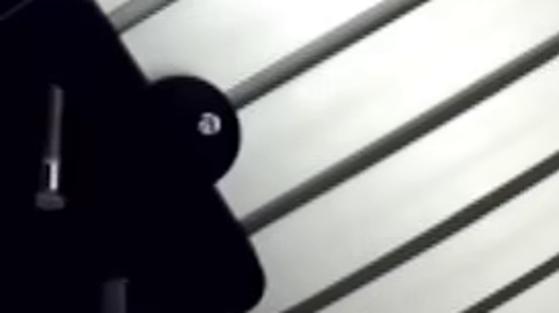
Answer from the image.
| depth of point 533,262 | 14.2 in |
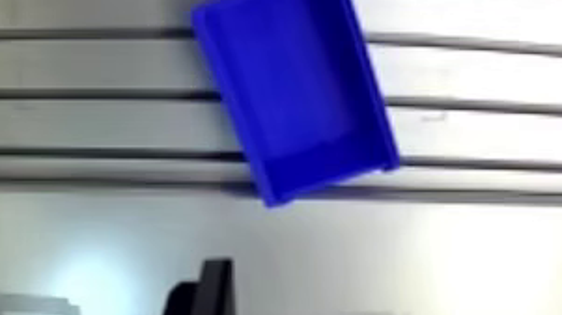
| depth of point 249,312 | 24.7 in |
